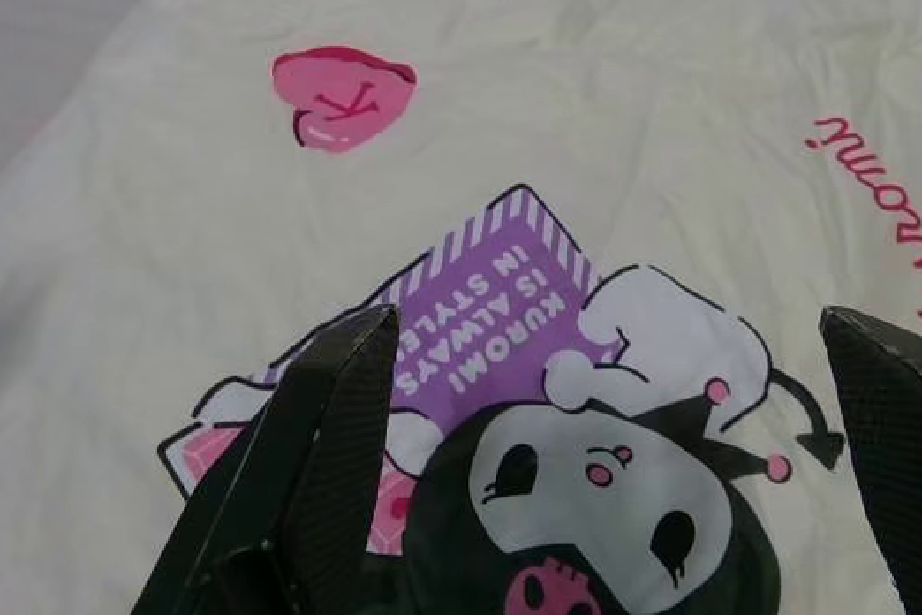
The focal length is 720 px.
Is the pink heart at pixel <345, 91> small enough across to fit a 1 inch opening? nope
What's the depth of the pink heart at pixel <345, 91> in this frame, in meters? 0.368 meters
